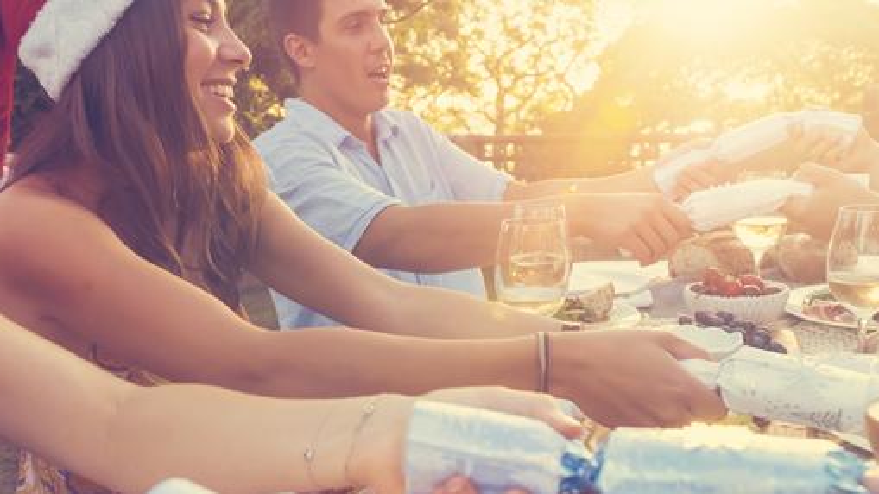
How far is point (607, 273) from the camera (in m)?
3.068
